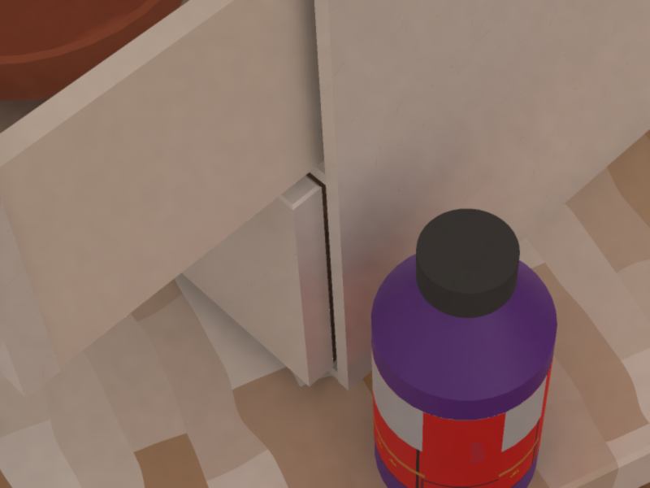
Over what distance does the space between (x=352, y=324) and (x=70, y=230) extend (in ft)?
0.521

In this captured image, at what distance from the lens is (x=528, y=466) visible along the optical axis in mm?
537

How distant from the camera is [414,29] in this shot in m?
0.454

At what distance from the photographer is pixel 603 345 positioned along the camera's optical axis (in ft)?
1.919

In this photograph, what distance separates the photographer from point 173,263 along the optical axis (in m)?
0.456

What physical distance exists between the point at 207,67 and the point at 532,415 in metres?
0.168

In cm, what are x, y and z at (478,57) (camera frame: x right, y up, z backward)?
(4.7, 5.8, -49.4)

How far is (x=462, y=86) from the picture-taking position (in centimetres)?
49.8

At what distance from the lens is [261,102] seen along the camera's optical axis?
1.437 ft

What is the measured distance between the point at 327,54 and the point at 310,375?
167mm

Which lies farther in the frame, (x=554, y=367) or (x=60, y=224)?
(x=554, y=367)

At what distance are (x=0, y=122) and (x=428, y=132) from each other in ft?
0.436

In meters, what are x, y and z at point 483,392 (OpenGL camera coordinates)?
(0.047, -0.044, -0.476)

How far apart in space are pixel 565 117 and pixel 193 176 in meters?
0.184

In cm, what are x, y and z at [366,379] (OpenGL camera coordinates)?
(1.5, -4.9, -58.1)

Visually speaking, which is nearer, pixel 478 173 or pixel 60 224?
pixel 60 224

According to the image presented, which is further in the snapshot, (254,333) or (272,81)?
(254,333)

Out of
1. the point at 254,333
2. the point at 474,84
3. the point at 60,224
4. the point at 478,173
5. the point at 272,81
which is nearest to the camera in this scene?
the point at 60,224

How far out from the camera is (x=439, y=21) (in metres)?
0.462

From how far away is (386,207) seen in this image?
510 mm

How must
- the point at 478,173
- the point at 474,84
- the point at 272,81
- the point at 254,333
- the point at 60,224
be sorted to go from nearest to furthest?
the point at 60,224, the point at 272,81, the point at 474,84, the point at 478,173, the point at 254,333

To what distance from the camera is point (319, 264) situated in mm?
519

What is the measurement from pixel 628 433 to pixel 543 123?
0.113 meters
